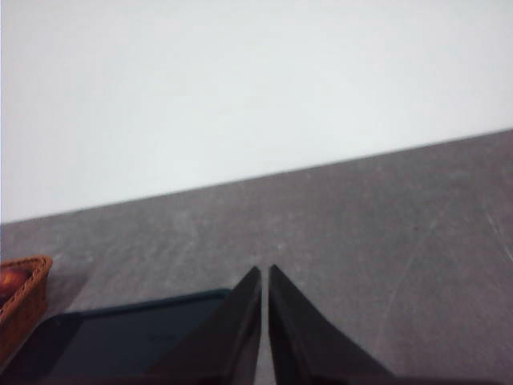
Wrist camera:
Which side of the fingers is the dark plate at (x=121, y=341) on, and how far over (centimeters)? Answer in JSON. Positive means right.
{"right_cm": -16.4}
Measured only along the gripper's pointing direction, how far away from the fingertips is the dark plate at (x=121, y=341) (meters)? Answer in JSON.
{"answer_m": 0.225}
